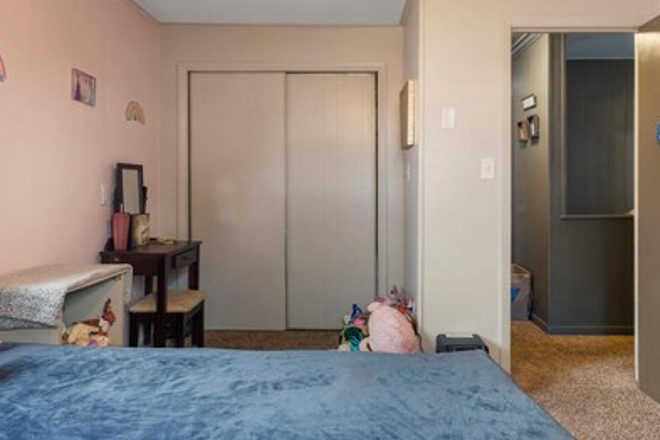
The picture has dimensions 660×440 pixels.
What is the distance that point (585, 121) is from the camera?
11.6ft

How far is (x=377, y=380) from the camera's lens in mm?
1237

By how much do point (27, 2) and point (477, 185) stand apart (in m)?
2.38

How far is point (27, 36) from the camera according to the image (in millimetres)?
2214

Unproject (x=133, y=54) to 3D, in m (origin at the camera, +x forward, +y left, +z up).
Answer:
(3.18, 1.30, 1.12)

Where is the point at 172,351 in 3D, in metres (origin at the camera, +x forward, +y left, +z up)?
(1.50, 0.48, -0.41)

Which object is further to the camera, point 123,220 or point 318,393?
point 123,220

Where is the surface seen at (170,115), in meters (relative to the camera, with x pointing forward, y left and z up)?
(3.58, 1.19, 0.81)

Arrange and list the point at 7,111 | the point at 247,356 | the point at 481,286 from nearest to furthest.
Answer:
the point at 247,356 → the point at 7,111 → the point at 481,286

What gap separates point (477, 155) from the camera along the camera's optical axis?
2.50 m

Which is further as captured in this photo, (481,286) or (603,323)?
(603,323)

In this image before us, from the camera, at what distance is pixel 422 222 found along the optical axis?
100 inches

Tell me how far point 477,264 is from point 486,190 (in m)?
0.42

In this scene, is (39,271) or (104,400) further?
(39,271)

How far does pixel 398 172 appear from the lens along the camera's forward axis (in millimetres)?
3471

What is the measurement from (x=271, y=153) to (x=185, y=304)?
4.40 ft

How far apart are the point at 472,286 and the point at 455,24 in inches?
57.8

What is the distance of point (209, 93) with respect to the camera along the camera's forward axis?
11.7 feet

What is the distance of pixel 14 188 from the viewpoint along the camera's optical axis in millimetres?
2162

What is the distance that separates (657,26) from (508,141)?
36.5 inches

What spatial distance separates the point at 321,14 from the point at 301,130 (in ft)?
2.79

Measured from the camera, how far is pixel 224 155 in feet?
11.8

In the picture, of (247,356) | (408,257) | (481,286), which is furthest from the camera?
(408,257)
